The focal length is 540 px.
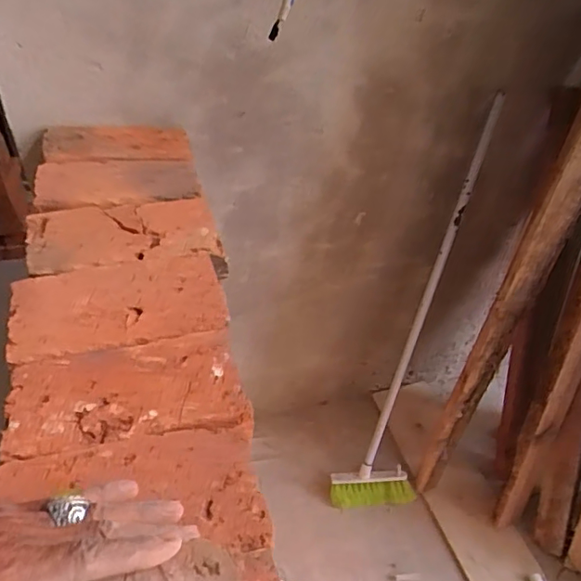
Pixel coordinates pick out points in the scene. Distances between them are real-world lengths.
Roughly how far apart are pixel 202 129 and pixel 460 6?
1.298 feet

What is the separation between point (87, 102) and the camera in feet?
2.324

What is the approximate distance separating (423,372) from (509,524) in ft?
1.245

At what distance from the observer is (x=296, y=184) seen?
87.6cm

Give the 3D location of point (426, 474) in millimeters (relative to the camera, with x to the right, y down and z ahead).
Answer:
(273, 370, 1084)

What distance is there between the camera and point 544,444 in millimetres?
975

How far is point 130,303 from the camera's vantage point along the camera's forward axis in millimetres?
508

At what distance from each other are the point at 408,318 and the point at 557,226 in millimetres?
430

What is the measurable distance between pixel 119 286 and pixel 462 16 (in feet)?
1.945

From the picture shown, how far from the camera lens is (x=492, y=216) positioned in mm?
1044

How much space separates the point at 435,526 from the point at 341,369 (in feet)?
1.217

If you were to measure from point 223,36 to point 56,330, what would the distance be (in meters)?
0.444

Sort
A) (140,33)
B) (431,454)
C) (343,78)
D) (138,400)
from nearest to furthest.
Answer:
(138,400) → (140,33) → (343,78) → (431,454)

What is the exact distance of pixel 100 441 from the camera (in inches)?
16.02

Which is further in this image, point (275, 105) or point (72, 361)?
point (275, 105)

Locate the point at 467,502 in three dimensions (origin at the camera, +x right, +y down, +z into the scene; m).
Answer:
(0.368, 0.442, 1.125)

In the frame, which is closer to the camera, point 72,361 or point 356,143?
point 72,361

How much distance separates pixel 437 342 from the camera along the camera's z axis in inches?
49.32

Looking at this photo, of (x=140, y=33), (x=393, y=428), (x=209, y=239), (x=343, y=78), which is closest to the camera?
(x=209, y=239)

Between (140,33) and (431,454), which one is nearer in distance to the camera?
(140,33)

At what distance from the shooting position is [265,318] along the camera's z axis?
105.5 centimetres

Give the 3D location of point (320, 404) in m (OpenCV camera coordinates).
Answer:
(0.073, 0.274, 1.302)

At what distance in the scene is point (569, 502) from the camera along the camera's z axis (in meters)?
1.000
